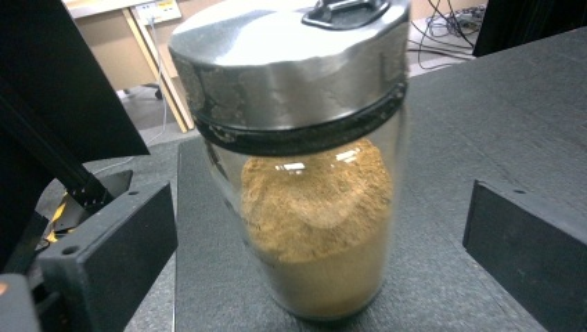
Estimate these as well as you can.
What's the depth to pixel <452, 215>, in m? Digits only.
0.174
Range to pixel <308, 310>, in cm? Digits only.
13.2
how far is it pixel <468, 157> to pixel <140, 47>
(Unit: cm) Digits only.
150.4
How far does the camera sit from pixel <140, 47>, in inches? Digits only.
53.4
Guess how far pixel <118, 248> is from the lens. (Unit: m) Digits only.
0.067
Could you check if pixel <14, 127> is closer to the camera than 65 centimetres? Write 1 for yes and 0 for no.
0
